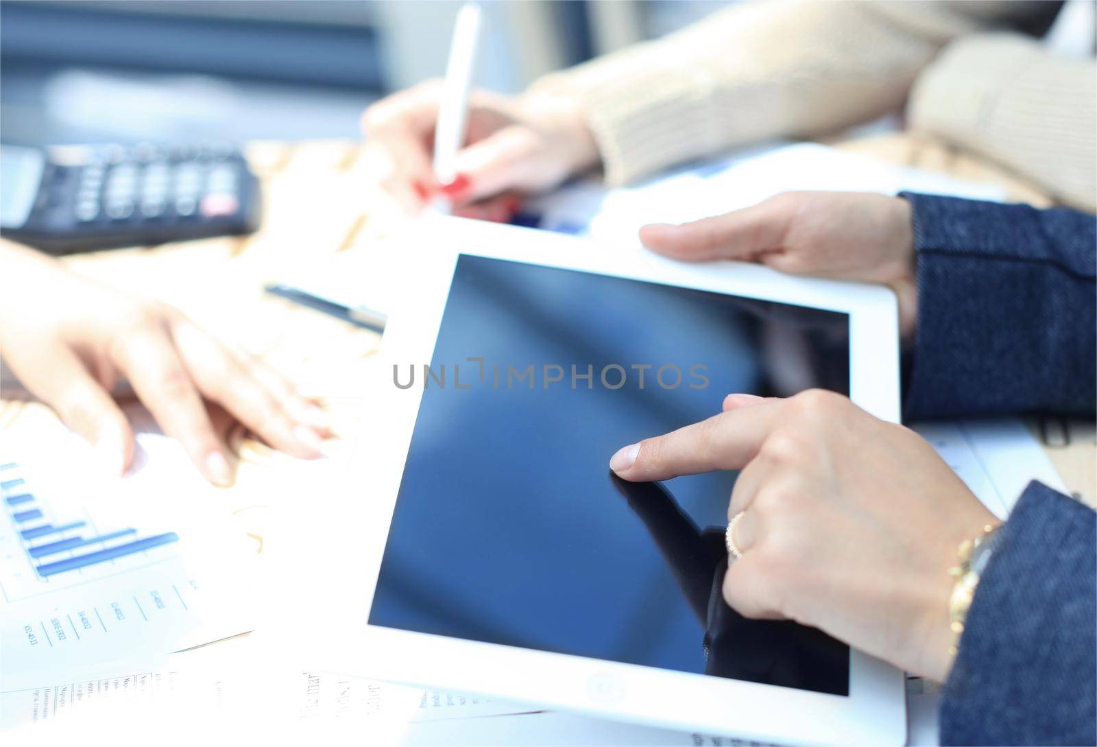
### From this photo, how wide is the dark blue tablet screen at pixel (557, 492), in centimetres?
I'd estimate 16.4cm.

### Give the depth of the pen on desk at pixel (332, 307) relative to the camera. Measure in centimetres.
The pen on desk at pixel (332, 307) sits about 67.3cm away.

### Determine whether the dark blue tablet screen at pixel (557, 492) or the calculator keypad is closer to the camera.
The dark blue tablet screen, I think.

